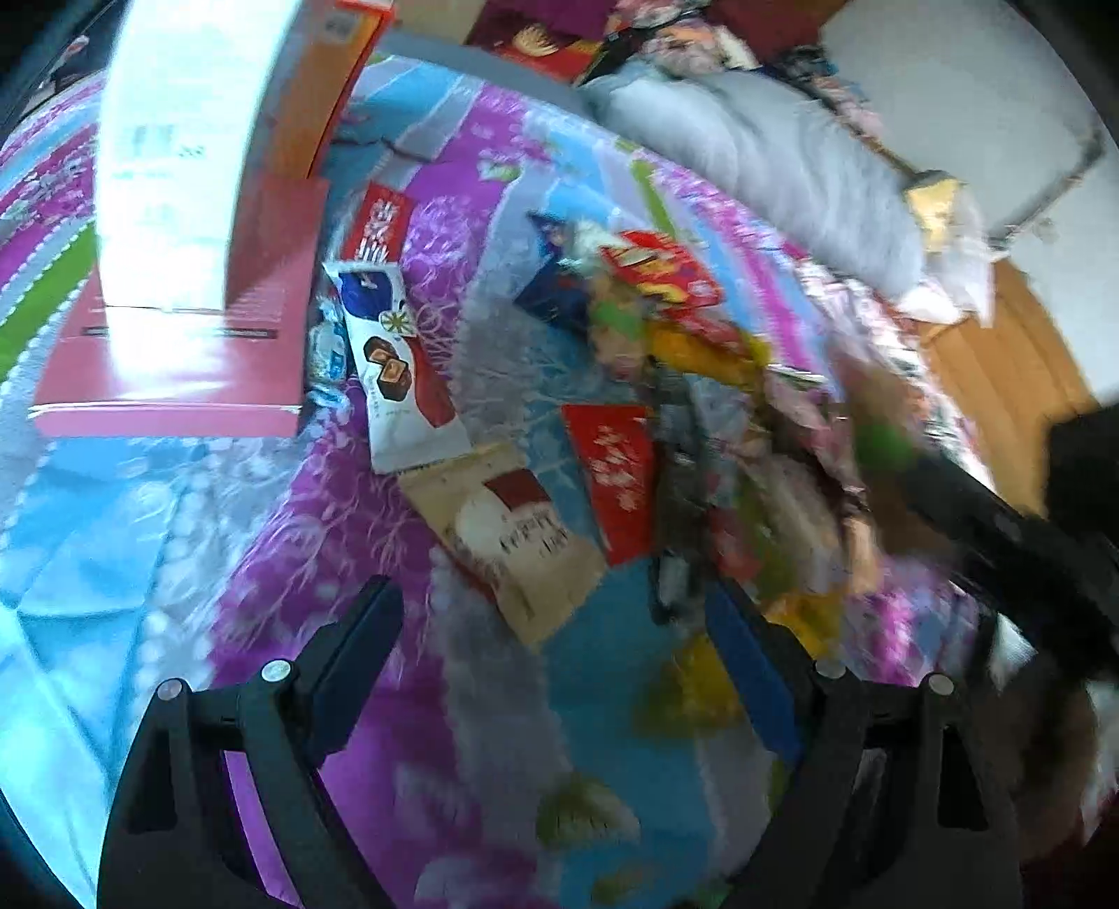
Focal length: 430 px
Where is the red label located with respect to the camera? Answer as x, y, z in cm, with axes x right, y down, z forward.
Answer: -1.6, 0.9, 17.6
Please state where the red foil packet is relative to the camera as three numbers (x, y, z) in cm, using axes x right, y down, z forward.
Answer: 2.8, 0.5, 20.3
